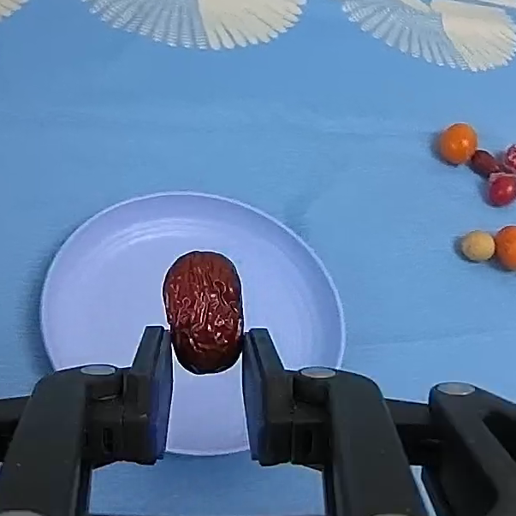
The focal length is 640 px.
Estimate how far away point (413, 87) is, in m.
0.652
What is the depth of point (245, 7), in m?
0.691
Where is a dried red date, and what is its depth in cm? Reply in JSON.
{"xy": [202, 290], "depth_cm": 15.7}
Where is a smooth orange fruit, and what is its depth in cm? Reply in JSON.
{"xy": [459, 139], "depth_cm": 57.4}
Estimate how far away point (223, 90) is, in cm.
60.3
